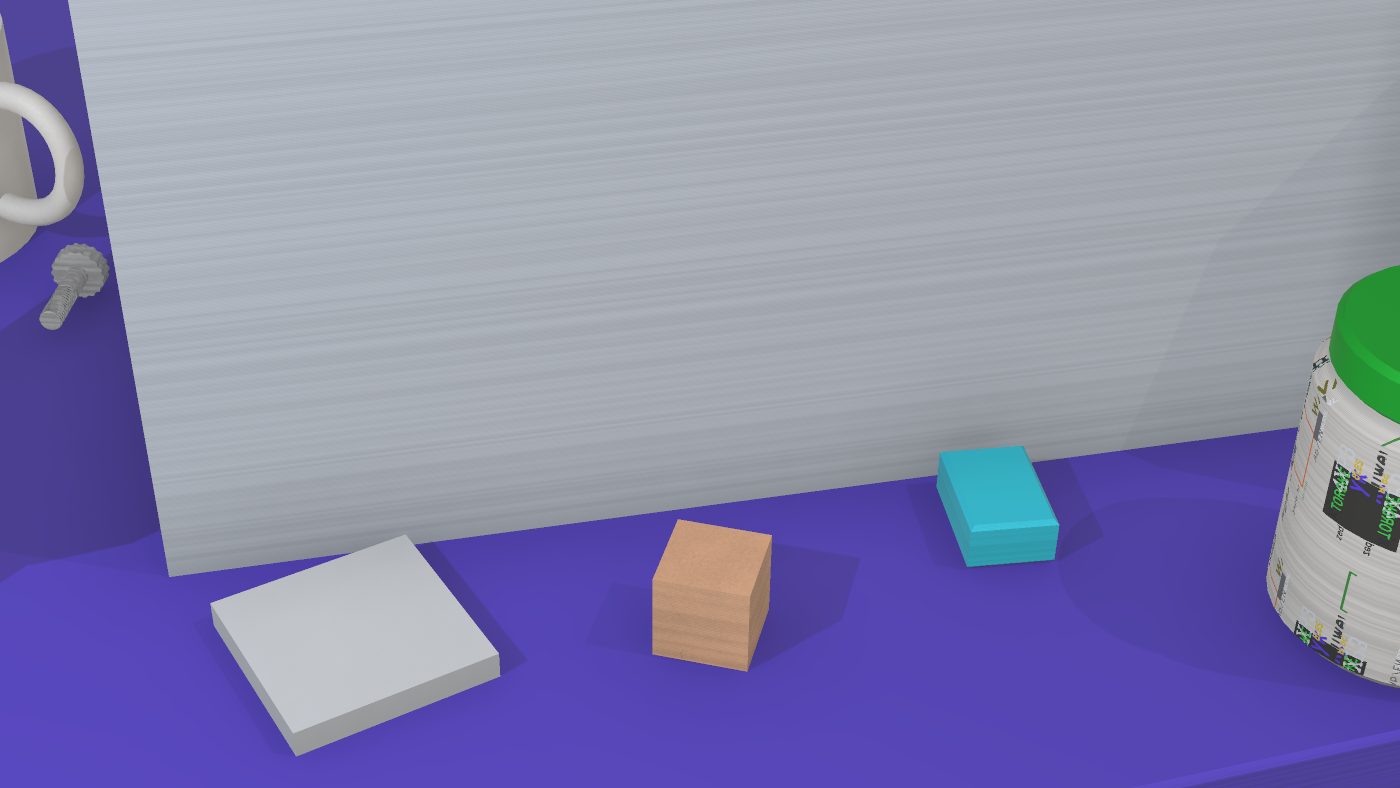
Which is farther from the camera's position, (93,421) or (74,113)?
(74,113)

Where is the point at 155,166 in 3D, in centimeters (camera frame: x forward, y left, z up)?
(54.9, 14.4, 6.0)

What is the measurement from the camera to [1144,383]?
671 millimetres

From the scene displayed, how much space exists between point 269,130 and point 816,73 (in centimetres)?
15.1

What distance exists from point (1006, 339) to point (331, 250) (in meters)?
0.212

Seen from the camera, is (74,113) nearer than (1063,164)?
No

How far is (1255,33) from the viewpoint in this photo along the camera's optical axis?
60.4 cm

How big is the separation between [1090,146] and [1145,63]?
2.9 centimetres

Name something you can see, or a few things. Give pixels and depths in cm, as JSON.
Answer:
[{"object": "tile", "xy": [353, 643], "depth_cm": 59.0}, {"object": "cube", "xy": [711, 595], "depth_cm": 58.2}]

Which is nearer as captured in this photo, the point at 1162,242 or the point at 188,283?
the point at 188,283

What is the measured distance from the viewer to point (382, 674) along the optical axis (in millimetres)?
580

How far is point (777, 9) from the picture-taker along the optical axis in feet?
1.850

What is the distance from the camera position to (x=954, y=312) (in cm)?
63.7

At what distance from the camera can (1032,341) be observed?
0.650 metres

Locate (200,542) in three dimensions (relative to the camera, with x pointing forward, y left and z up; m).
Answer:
(0.621, 0.150, -0.045)

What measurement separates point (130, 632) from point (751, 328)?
20.3 centimetres

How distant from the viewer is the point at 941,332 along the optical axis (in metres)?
0.640

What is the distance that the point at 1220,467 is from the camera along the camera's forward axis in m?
0.678
